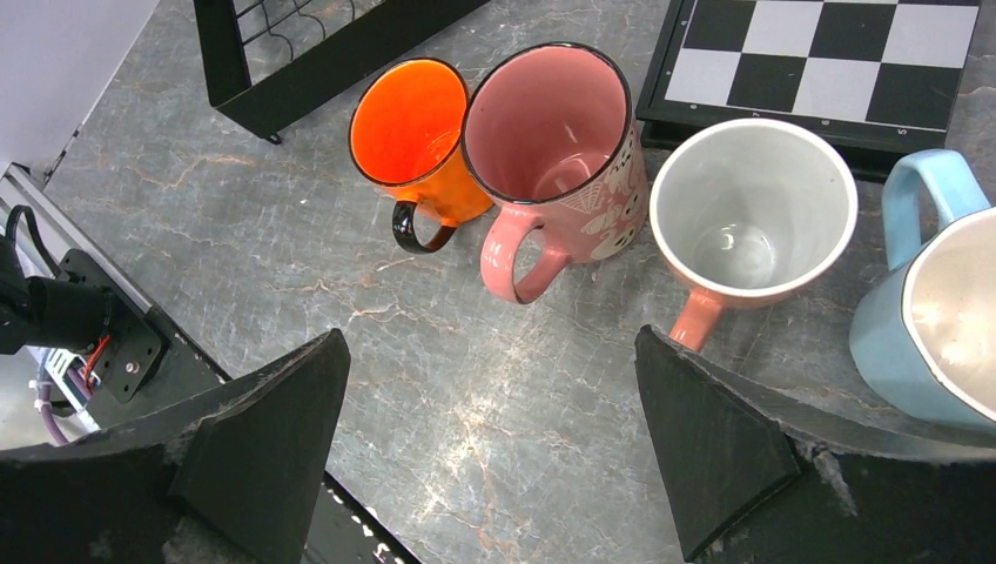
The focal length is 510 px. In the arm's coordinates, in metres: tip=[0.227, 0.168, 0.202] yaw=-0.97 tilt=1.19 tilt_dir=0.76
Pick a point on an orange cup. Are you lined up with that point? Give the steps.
Orange cup: at (405, 123)
Spot straight below the gripper: (598, 386)
Error right in the image ≈ -0.121 m
Error up in the image ≈ 0.186 m
Image right, in the arm's axes = (cos(yaw), sin(yaw)) = (cos(-0.97), sin(-0.97)) = (0.565, -0.825)
Image up, in the arm's axes = (-sin(yaw), cos(yaw)) = (0.825, 0.565)
Move = error right * image right + error up * image up = -0.121 * (0.565, -0.825) + 0.186 * (0.825, 0.565) = (0.085, 0.205) m
Goal = tip + move = (0.227, 0.168) + (0.085, 0.205) = (0.312, 0.373) m
Distance to move = sqrt(0.085^2 + 0.205^2) = 0.222 m
Lined up (within 0.02 m)? 0.222 >= 0.02, so no
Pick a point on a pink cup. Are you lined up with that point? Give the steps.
Pink cup: at (551, 141)
Spot straight below the gripper: (598, 386)
Error right in the image ≈ -0.014 m
Error up in the image ≈ 0.151 m
Image right, in the arm's axes = (cos(yaw), sin(yaw)) = (cos(-0.97), sin(-0.97)) = (0.565, -0.825)
Image up, in the arm's axes = (-sin(yaw), cos(yaw)) = (0.825, 0.565)
Move = error right * image right + error up * image up = -0.014 * (0.565, -0.825) + 0.151 * (0.825, 0.565) = (0.117, 0.097) m
Goal = tip + move = (0.227, 0.168) + (0.117, 0.097) = (0.344, 0.265) m
Distance to move = sqrt(0.117^2 + 0.097^2) = 0.152 m
Lined up (within 0.02 m)? 0.152 >= 0.02, so no
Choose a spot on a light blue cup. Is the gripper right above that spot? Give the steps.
Light blue cup: at (942, 337)
Spot straight below the gripper: (598, 386)
Error right in the image ≈ 0.181 m
Error up in the image ≈ 0.020 m
Image right, in the arm's axes = (cos(yaw), sin(yaw)) = (cos(-0.97), sin(-0.97)) = (0.565, -0.825)
Image up, in the arm's axes = (-sin(yaw), cos(yaw)) = (0.825, 0.565)
Move = error right * image right + error up * image up = 0.181 * (0.565, -0.825) + 0.020 * (0.825, 0.565) = (0.119, -0.138) m
Goal = tip + move = (0.227, 0.168) + (0.119, -0.138) = (0.346, 0.030) m
Distance to move = sqrt(0.119^2 + (-0.138)^2) = 0.182 m
Lined up (within 0.02 m)? 0.182 >= 0.02, so no
